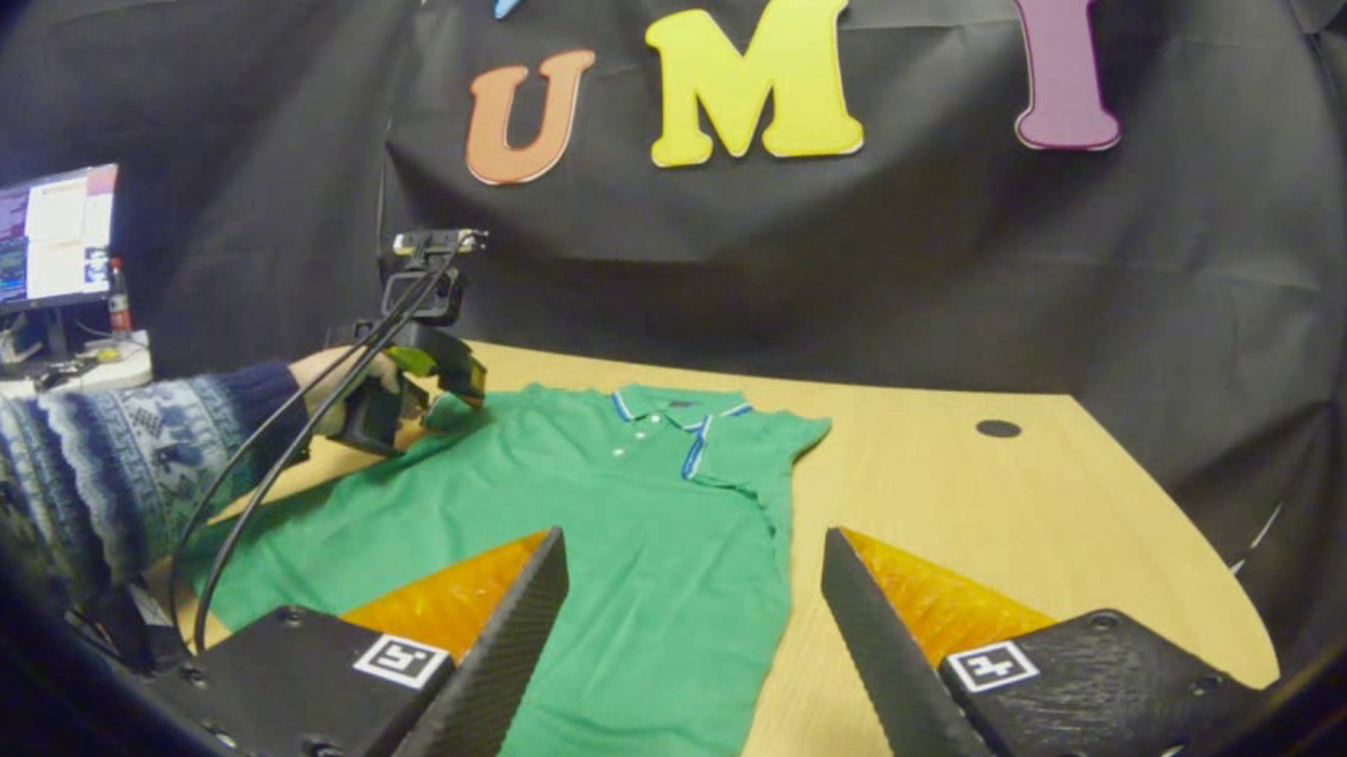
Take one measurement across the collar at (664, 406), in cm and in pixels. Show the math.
Physical size: about 14.9 cm
Opposite edges: (612, 403), (744, 413)
Apparent size = sqrt((744 - 612)^2 + (413 - 403)^2) = 132 px
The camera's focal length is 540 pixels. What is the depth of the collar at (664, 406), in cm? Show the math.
Distance from the camera = focal length * physical size / apparent size = 540 * 14.9 / 132 = 61.0 cm
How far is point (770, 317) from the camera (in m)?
0.78
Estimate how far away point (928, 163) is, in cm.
63.0
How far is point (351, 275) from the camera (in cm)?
99.9
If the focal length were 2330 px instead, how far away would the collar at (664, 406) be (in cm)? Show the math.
Distance from the camera = focal length * physical size / apparent size = 2330 * 14.9 / 132 = 263.0 cm
